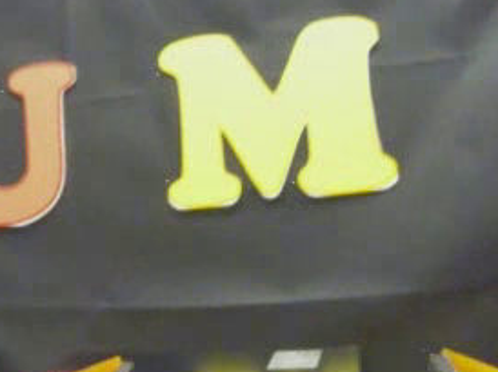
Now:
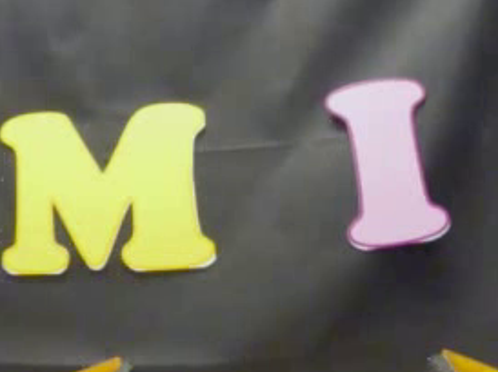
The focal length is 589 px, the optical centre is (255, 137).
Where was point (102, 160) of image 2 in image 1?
[272, 80]
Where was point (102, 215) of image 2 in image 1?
[275, 138]
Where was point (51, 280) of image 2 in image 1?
[222, 213]
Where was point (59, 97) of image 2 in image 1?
[219, 18]
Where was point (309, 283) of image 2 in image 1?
[497, 201]
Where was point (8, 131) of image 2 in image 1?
[166, 58]
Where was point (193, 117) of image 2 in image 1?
[366, 30]
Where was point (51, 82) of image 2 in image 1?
[210, 4]
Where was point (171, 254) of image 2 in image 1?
[351, 176]
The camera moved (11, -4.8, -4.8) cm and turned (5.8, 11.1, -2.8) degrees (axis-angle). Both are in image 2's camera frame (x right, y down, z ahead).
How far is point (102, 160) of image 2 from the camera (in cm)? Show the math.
In image 1: (272, 80)
Lens distortion: too large to triangulate
Depth by eye ≈ 94.5 cm
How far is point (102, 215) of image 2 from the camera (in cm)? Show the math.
In image 1: (275, 138)
Lens distortion: too large to triangulate
Depth by eye ≈ 90.7 cm
